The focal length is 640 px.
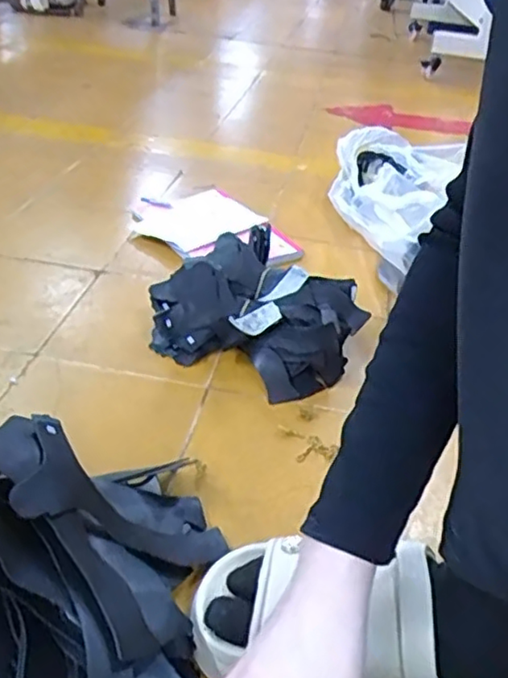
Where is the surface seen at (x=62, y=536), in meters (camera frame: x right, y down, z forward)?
(-0.124, 0.127, 0.416)

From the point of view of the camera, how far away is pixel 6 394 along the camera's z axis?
0.653 m

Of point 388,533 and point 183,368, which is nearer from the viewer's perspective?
point 388,533

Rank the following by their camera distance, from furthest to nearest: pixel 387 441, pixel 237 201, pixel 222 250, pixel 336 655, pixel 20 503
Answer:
pixel 237 201, pixel 222 250, pixel 20 503, pixel 387 441, pixel 336 655

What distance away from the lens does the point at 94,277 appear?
0.871 meters

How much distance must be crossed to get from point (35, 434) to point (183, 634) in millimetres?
172

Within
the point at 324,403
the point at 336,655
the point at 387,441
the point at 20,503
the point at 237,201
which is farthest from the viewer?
the point at 237,201

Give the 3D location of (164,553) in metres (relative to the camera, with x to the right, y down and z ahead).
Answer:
(-0.068, 0.162, 0.489)

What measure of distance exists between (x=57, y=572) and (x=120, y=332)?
39.7 cm

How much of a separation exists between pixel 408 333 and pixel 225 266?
0.411 m

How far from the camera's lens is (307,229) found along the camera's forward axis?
3.400 feet

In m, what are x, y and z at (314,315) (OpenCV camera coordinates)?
(0.067, -0.027, 0.708)

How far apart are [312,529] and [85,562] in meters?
0.155

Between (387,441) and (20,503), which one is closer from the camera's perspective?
(387,441)

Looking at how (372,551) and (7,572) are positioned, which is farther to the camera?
(7,572)

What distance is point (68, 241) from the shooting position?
0.937m

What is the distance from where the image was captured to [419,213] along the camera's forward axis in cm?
86.9

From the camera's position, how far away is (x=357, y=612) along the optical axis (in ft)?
1.111

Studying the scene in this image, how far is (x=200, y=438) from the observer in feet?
2.076

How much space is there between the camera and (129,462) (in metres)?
0.597

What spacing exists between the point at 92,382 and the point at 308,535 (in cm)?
38.5

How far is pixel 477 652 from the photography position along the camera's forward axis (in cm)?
39.2

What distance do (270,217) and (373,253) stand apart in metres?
0.186
